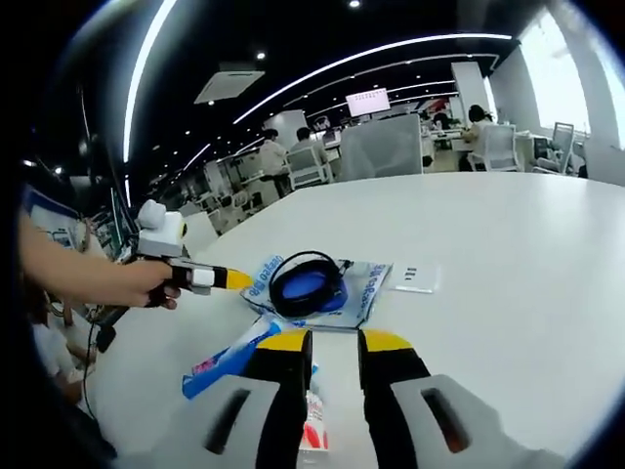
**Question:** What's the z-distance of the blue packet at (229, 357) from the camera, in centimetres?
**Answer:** 16.6 cm

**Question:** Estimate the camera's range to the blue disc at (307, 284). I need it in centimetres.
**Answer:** 29.2 cm

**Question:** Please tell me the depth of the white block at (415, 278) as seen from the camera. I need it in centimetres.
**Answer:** 26.0 cm

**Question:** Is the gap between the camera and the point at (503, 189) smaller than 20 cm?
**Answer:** no

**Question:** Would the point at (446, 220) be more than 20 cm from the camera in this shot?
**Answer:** yes

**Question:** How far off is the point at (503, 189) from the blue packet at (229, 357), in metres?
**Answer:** 0.694 m

